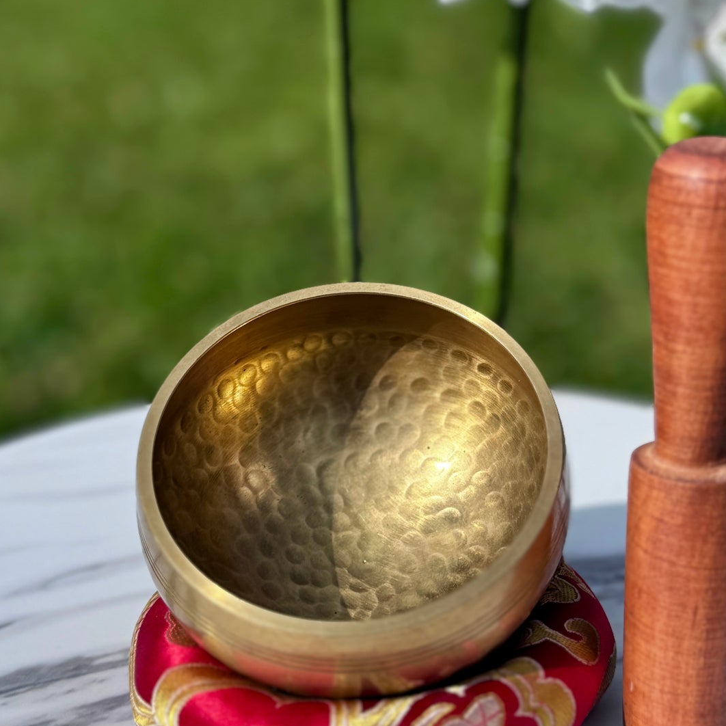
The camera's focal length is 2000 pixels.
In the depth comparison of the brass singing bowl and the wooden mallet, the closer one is the wooden mallet.
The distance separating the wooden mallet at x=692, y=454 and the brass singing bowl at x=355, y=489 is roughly 9.9 centimetres.
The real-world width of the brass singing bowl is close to 9.5 centimetres.
